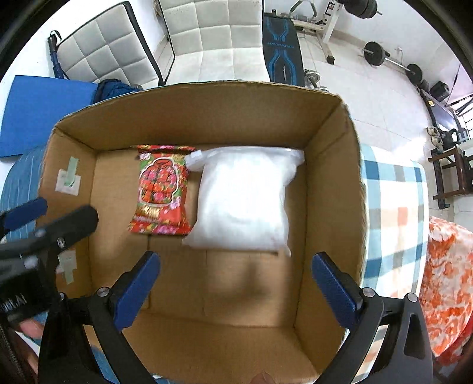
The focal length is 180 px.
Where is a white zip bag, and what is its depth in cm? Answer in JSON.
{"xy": [245, 198], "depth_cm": 15.7}
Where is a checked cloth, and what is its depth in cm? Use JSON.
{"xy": [390, 207], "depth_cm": 21.3}
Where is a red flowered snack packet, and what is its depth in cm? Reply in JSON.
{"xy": [161, 192], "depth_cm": 19.1}
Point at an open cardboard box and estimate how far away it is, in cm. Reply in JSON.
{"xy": [331, 165], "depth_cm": 15.3}
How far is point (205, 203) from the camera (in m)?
0.160
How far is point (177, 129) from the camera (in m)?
0.180
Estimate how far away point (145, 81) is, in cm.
58.5
